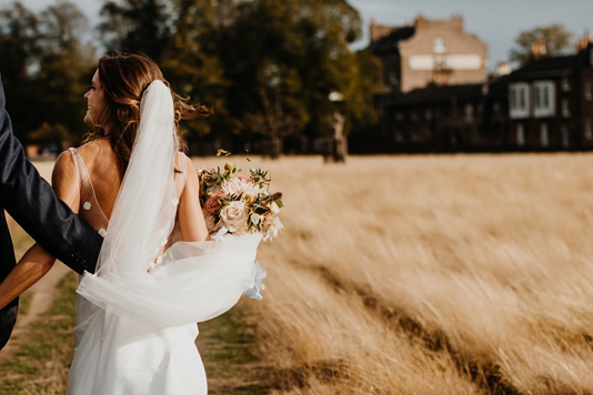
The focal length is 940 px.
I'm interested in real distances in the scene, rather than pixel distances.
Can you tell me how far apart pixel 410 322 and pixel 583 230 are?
20.2ft

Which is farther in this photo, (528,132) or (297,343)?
(528,132)

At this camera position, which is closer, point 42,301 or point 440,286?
point 440,286

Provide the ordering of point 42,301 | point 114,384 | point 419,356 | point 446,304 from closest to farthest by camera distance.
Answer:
point 114,384 → point 419,356 → point 446,304 → point 42,301

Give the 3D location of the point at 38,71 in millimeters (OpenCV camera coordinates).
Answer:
(-19334, -9518, 69527)

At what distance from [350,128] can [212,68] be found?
13.2 metres

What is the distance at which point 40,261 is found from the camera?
3.10 meters

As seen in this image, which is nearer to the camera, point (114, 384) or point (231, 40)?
point (114, 384)

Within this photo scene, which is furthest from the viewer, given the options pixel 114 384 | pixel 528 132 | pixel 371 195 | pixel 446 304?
pixel 528 132

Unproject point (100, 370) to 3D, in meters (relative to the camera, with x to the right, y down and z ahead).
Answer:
(-0.69, 0.61, 3.27)

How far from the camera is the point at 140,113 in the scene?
3.36m

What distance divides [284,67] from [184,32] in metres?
7.24

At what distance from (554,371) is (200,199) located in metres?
3.43

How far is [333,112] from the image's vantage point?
198ft

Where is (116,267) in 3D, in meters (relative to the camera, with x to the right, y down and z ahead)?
(-0.63, 0.25, 3.24)

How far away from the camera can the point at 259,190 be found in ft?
12.5

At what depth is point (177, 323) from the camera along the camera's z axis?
3272mm

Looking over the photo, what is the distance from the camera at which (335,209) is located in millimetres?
19785

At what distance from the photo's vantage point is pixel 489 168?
1303 inches

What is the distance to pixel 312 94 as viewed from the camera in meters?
60.0

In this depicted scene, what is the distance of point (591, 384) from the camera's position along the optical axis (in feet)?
19.6

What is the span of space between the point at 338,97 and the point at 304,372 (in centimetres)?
5064

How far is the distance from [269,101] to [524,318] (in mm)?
51039
